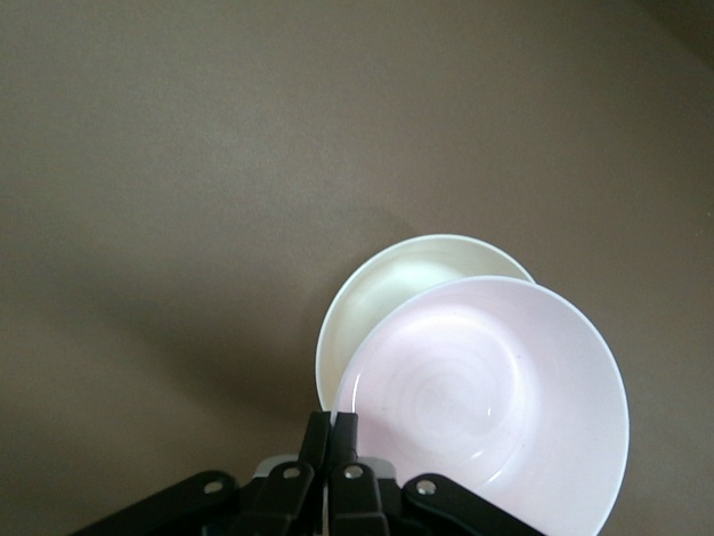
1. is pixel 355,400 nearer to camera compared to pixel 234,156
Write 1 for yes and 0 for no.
1
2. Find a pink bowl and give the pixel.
494,392
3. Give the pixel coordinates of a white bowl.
391,290
